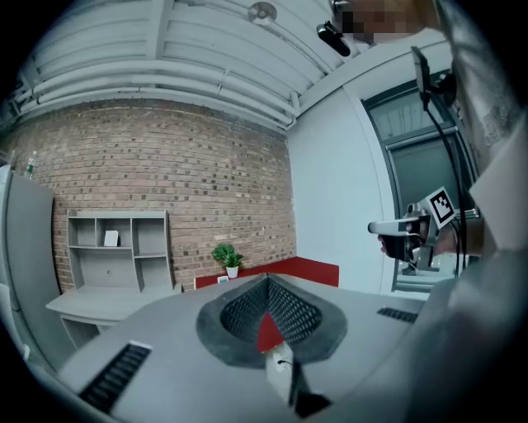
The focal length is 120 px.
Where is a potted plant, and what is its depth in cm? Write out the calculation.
Position in the image: (224, 253)
Edges: (219, 244), (238, 269)
Apparent size = √((238 − 219)² + (269 − 244)²) = 31 px
True size ≈ 27.0 cm
Distance from the camera = focal length × true size ÷ apparent size = 120 × 27.0 ÷ 31 = 104.5 cm
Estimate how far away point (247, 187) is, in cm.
133.9
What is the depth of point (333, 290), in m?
0.073
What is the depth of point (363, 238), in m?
0.939
